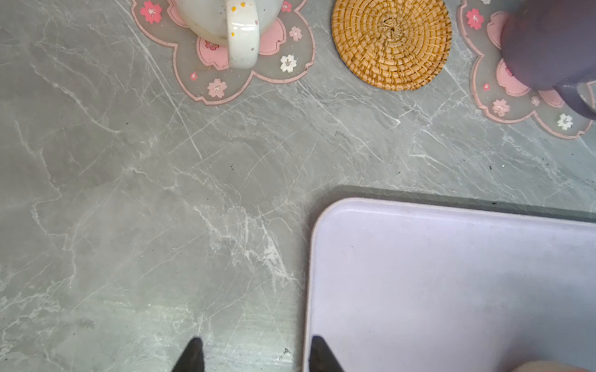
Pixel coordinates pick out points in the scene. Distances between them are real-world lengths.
Input: Measure the straight-line distance from the spot at pixel x=592, y=343 to the spot at pixel x=555, y=245. Reply in plain English.
Output: ~79 mm
Input: Camera-to-spot at pixel x=169, y=36 range? Reply in plain English.
Output: Approximately 234 mm.
Input: How far off is the spot at pixel x=586, y=5 from whoever took this picture? Reply in plain English.
Output: 236 mm.
Input: Depth of the spot at pixel x=555, y=245 from the viewer? Reply in plain English.
Output: 291 mm from the camera.
